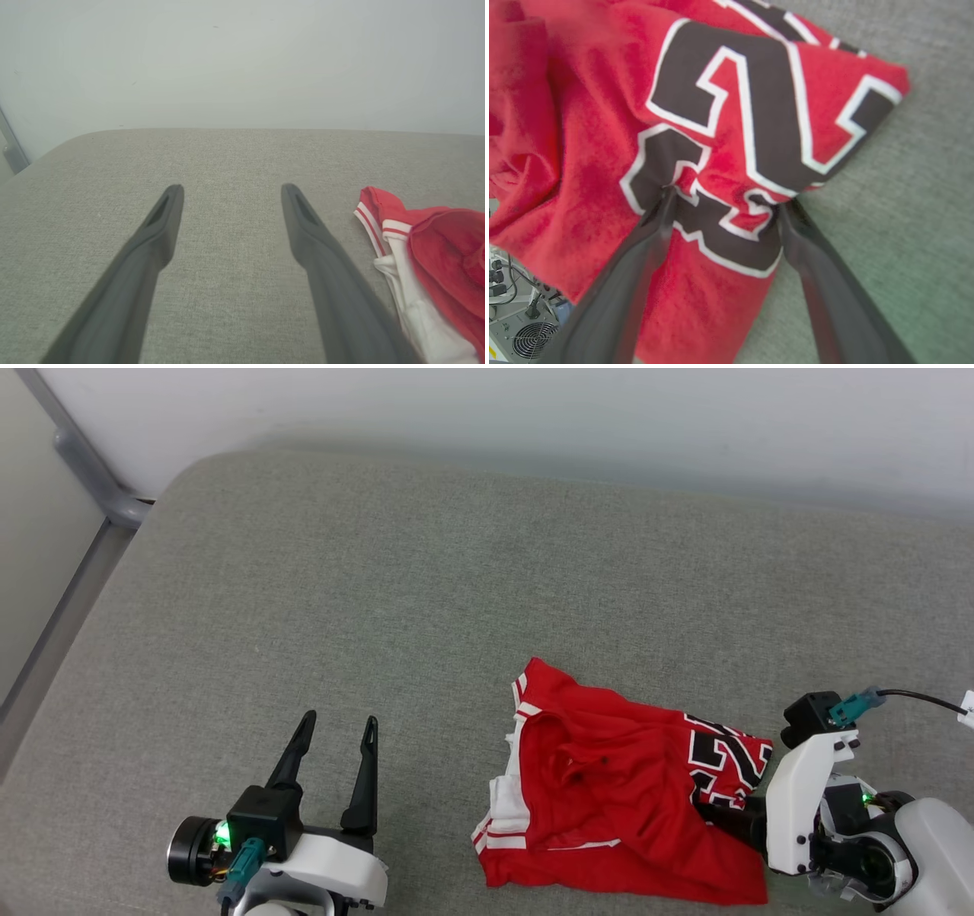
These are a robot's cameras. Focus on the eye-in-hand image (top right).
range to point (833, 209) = 8.2 centimeters.
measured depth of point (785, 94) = 7.1 centimeters.
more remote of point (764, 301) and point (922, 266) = Point (764, 301).
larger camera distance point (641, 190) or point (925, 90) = Point (641, 190).
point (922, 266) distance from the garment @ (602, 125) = 12.1 centimeters.
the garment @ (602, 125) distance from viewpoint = 9.7 centimeters.
